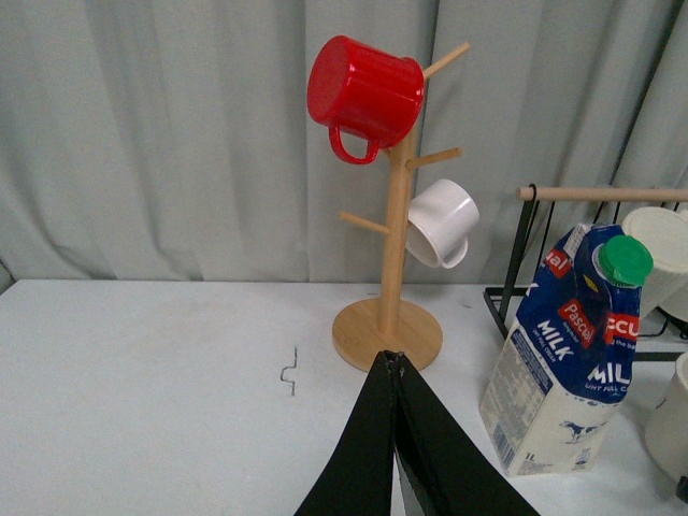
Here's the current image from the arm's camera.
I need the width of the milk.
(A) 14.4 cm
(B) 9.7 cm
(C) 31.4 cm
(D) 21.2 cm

(B) 9.7 cm

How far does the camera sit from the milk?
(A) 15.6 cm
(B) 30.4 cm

(B) 30.4 cm

